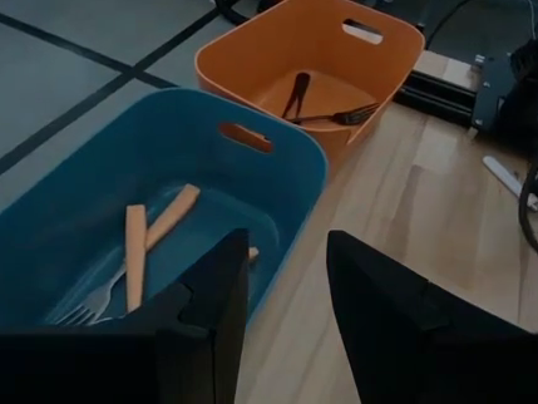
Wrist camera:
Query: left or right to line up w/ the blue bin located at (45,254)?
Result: Left
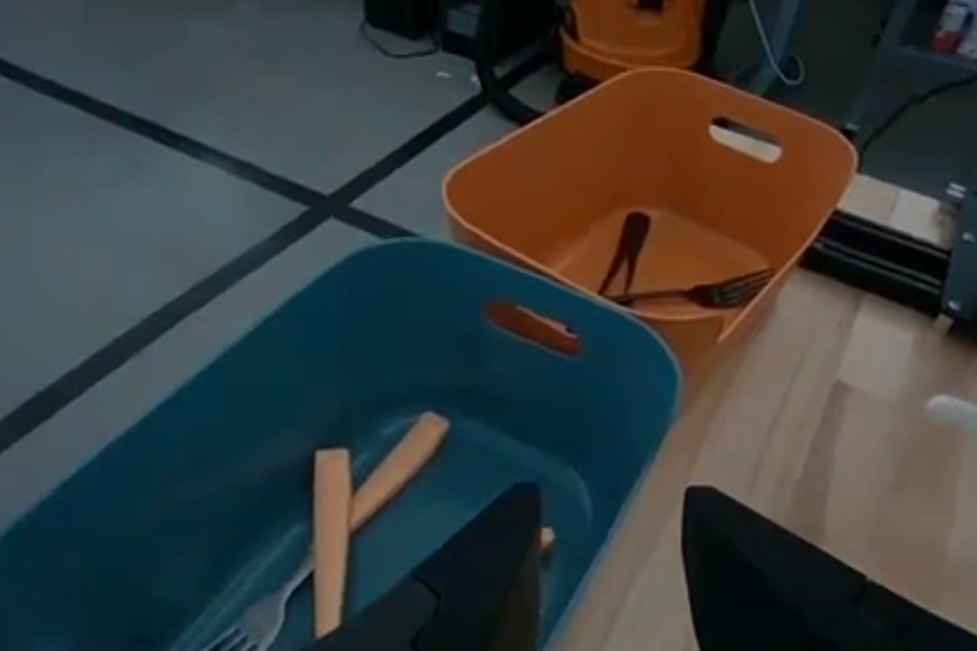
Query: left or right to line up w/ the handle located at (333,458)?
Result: Left
